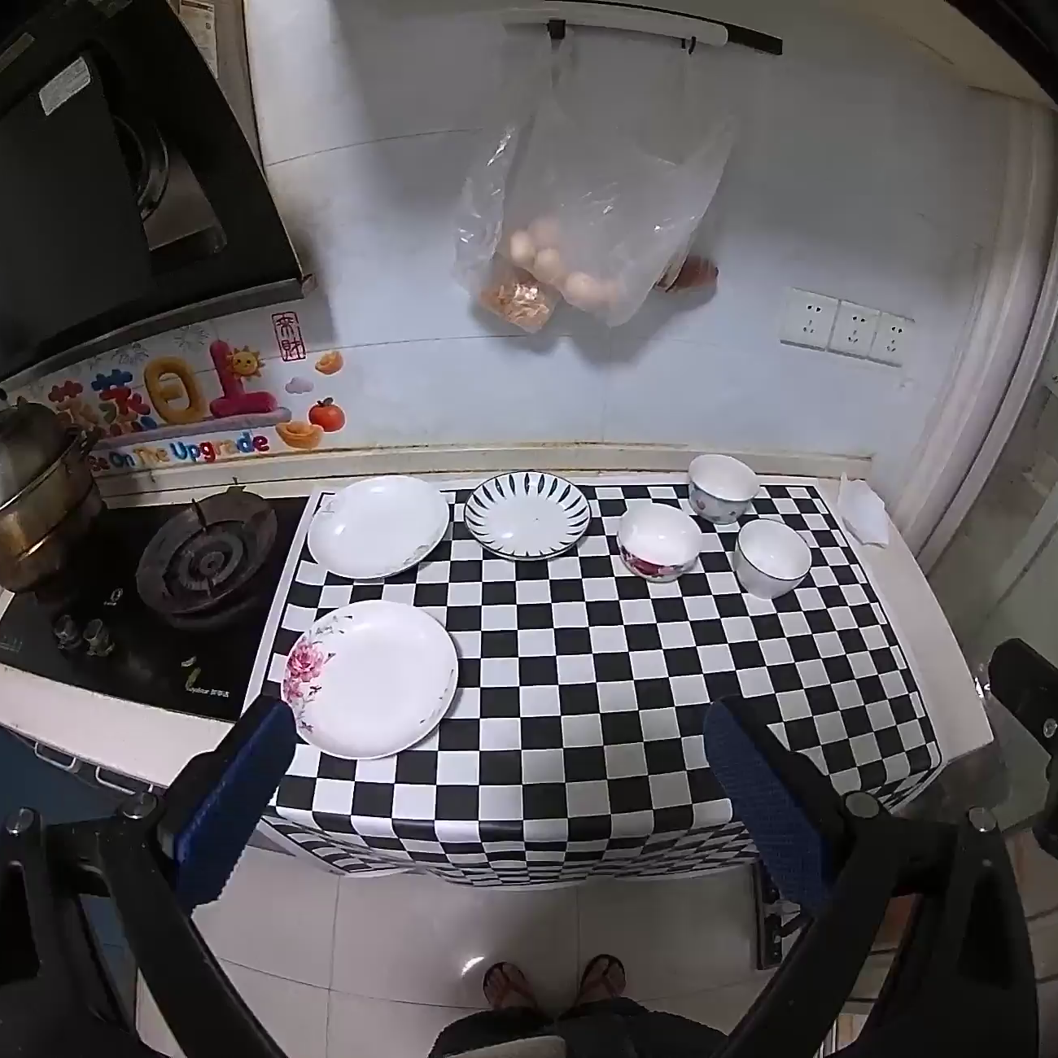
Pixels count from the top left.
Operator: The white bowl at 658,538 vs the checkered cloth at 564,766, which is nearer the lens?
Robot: the checkered cloth
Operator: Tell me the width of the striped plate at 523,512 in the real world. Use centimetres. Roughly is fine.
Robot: about 18cm
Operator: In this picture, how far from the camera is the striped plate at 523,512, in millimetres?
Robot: about 719mm
